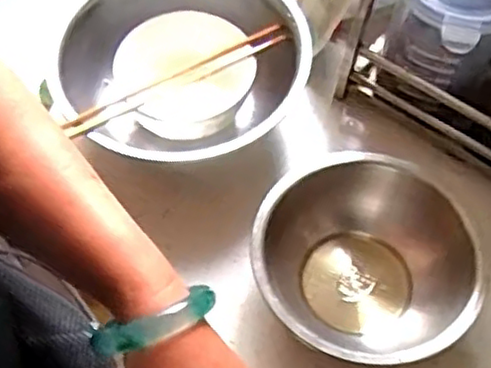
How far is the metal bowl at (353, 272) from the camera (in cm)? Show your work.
Endpoints: (249, 258), (481, 258)
True size ~ 18.8 cm
Apparent size = 481 - 249 = 232 px
Focal length ~ 690 px
Distance = focal length * true size / apparent size = 690 * 18.8 / 232 = 55.9 cm
